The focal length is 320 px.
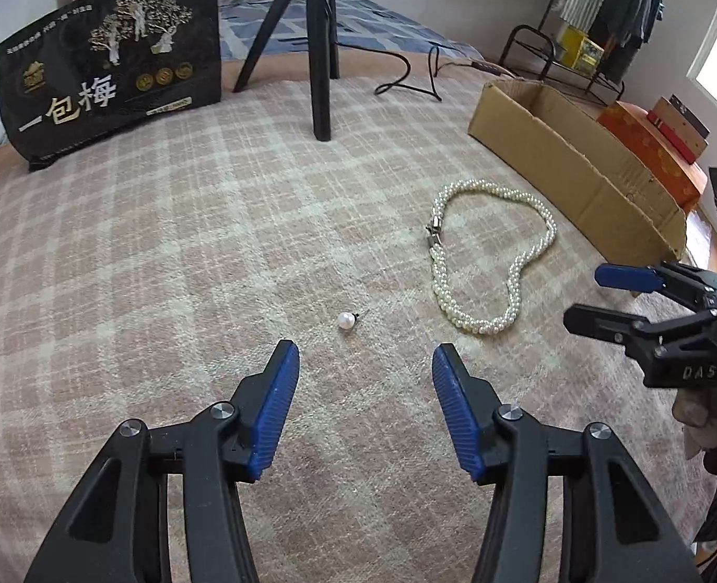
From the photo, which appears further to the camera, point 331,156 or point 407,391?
point 331,156

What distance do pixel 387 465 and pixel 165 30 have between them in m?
0.354

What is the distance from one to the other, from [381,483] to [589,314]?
138mm

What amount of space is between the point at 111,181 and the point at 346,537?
0.914 ft

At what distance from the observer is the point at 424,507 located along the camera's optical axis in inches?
4.87

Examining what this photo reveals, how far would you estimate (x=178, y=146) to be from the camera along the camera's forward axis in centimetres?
21.5

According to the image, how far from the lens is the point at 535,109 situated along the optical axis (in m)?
0.340

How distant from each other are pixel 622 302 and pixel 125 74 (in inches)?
19.03

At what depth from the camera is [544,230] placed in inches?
9.26

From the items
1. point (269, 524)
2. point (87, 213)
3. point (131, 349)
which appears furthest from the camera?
point (87, 213)

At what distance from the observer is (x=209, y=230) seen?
0.179 metres

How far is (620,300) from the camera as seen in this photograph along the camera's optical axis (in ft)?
0.702

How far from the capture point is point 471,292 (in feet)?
0.626

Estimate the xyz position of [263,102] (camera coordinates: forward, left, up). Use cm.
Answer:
(26.5, 9.3, 18.2)

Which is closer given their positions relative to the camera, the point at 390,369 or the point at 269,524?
the point at 269,524

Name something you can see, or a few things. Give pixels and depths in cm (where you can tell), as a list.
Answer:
- orange box [643,141]
- black printed bag [110,58]
- clothes rack [596,16]
- small pearl earring [345,322]: 16.4 cm

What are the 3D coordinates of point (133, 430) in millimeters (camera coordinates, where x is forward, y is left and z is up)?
(65, 60, -38)

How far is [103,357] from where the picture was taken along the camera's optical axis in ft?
0.418
